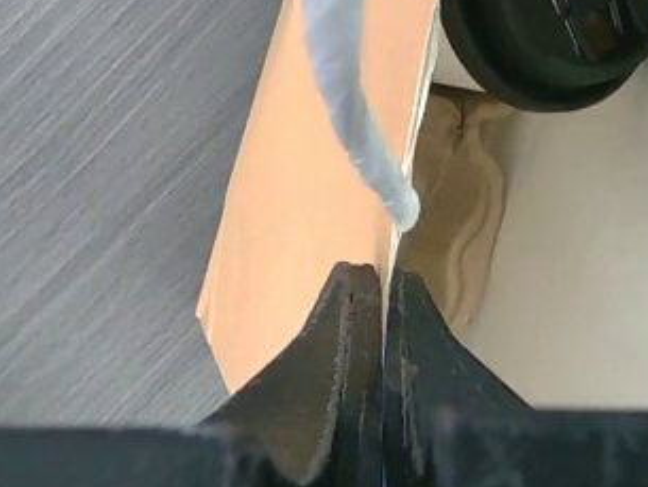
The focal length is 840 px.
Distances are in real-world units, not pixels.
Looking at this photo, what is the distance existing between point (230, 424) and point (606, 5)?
0.249 meters

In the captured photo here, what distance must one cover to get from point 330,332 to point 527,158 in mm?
248

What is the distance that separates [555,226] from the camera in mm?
314

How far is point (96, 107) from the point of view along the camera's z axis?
387 mm

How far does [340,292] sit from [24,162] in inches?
12.06

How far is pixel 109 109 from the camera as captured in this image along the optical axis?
38.8 cm

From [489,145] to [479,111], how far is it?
0.64 inches

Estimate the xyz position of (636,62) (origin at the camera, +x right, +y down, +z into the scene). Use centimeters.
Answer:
(10.1, -5.8, 25.7)

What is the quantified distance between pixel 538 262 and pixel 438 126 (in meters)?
0.069

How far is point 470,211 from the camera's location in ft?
1.121

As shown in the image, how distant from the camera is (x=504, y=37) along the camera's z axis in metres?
0.246

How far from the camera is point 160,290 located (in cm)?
39.0

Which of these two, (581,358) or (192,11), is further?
(192,11)

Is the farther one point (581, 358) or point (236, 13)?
point (236, 13)

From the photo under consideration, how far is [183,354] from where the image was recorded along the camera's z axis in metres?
0.391

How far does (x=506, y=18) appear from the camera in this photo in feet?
0.791

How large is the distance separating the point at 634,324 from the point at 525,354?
5.5 cm

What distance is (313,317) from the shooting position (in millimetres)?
108

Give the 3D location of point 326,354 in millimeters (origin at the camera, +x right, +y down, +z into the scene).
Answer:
(0, 12, 95)

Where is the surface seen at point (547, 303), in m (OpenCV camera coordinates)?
(0.084, 0.022, 0.312)
